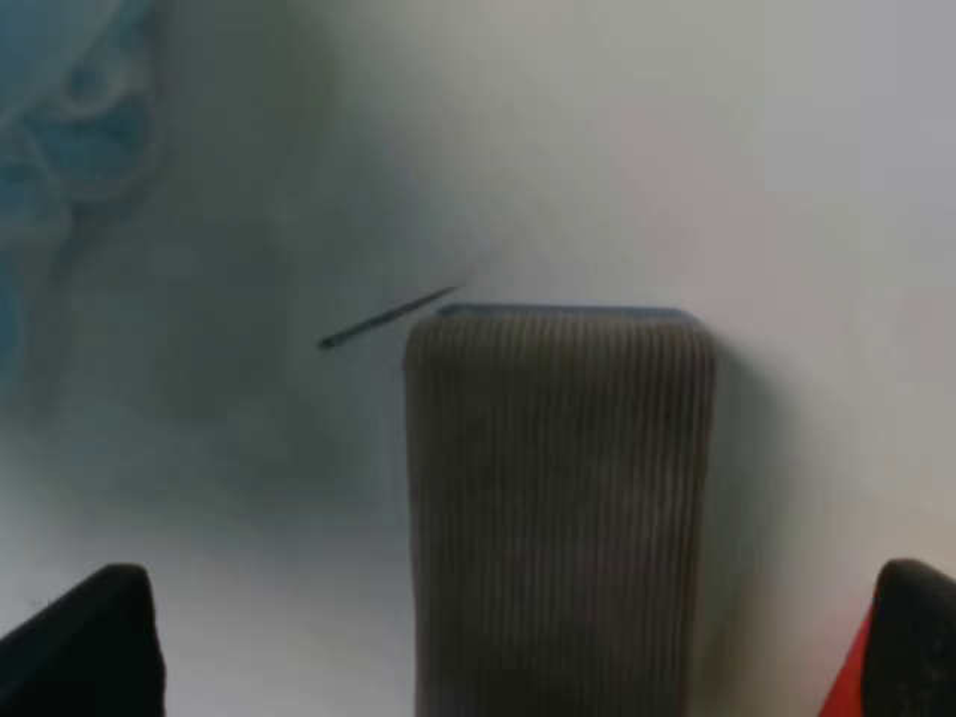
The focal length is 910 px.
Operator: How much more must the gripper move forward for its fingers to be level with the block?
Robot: Approximately 1.9 in.
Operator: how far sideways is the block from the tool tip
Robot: Close to 0.5 in to the right.
